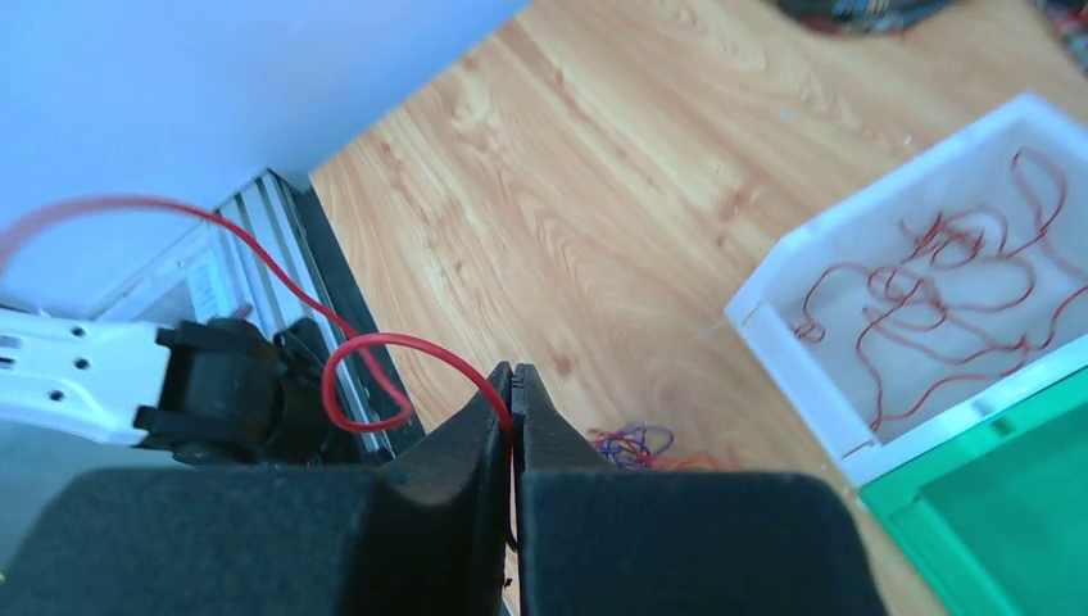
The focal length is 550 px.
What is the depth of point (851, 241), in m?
0.321
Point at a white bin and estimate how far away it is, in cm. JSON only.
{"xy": [909, 311], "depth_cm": 32.8}
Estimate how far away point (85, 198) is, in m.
0.533
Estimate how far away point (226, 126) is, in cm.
54.9
